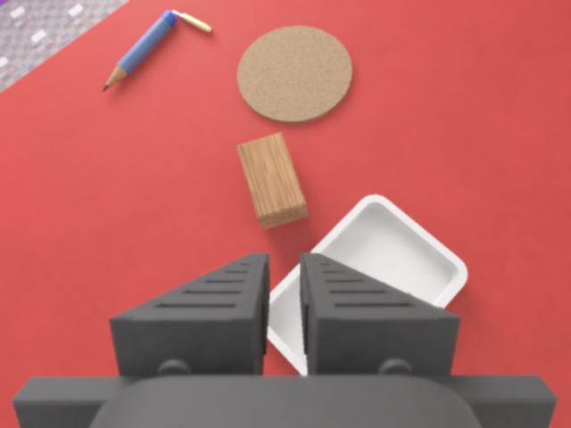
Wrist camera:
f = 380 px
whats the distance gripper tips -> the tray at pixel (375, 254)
Approx. 17.8 centimetres
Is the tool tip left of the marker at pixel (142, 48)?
No
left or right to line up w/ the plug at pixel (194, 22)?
Left
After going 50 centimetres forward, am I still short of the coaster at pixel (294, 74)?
No
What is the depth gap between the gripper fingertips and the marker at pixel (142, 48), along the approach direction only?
Approx. 27.9 centimetres
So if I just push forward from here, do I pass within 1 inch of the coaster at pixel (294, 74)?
No
